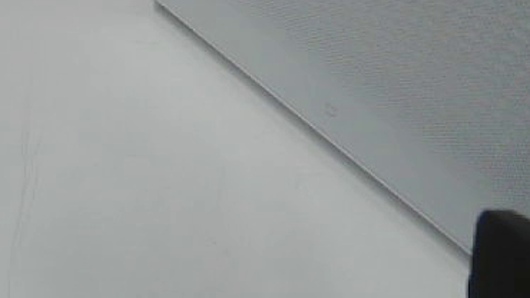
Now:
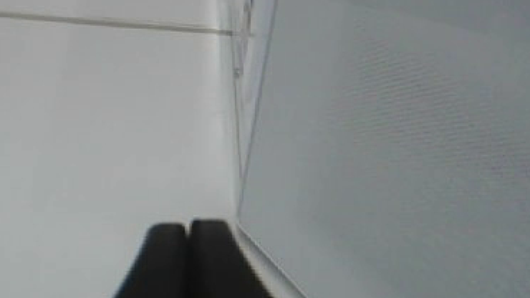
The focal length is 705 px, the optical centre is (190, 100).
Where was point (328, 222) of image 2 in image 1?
out of view
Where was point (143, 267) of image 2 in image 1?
on the gripper
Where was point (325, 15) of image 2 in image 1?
out of view
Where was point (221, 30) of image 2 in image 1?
out of view
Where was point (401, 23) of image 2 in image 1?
out of view
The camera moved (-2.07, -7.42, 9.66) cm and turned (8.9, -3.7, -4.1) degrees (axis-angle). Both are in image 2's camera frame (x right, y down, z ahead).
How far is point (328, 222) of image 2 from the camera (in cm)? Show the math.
Match in image 1: out of view, so can't triangulate
Depth by eye: about 37.9 cm
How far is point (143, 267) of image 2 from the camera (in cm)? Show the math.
Match in image 1: it moves with the camera, so can't triangulate
Depth by eye: about 10.1 cm
